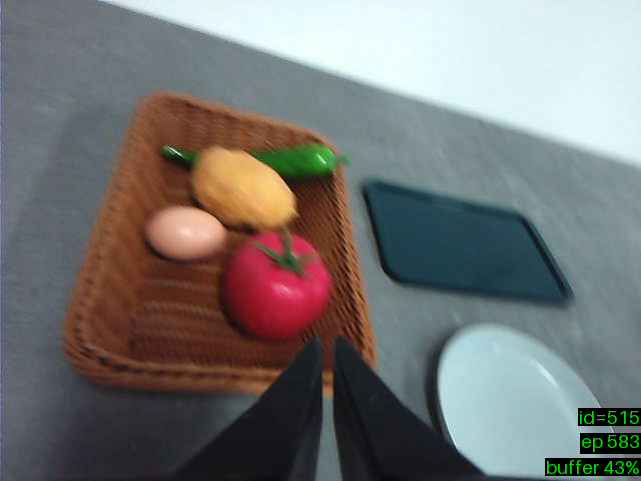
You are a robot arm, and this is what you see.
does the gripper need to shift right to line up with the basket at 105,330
no
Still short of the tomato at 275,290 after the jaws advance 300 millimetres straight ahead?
no
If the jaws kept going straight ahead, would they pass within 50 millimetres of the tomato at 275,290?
no
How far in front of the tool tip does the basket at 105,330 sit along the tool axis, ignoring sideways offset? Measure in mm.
~142 millimetres
